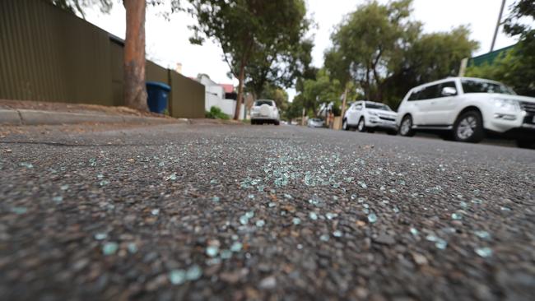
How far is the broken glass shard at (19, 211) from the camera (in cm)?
60.9
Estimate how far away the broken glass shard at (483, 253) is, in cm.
54.4
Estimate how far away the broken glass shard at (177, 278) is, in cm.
42.4
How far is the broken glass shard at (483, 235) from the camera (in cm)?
63.5
